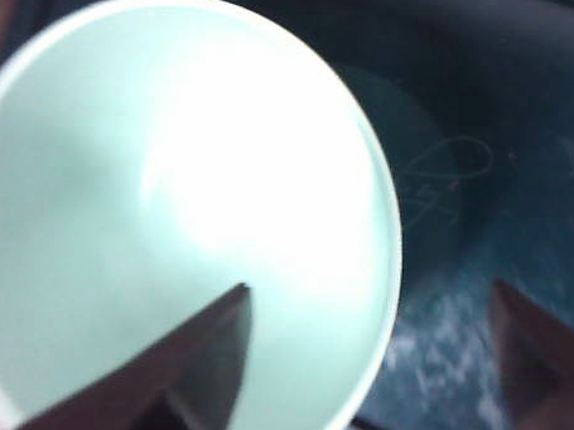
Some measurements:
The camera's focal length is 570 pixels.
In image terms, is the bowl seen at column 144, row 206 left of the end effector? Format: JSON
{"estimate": true}
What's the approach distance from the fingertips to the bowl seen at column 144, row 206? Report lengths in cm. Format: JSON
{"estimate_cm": 6.9}
